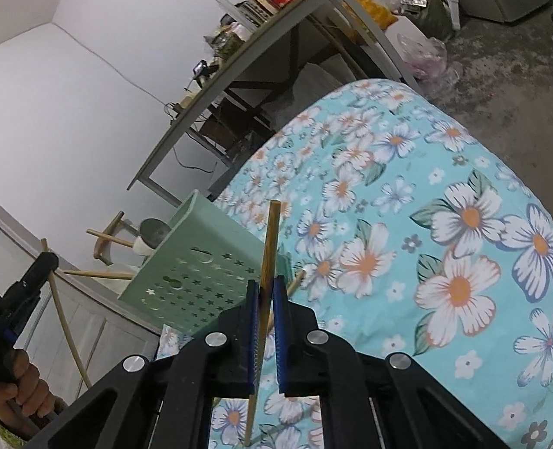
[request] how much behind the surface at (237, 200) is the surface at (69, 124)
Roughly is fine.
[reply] 0.82 m
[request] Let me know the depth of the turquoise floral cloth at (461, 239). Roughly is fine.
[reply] 0.17 m
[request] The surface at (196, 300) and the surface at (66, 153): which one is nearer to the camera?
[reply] the surface at (196, 300)
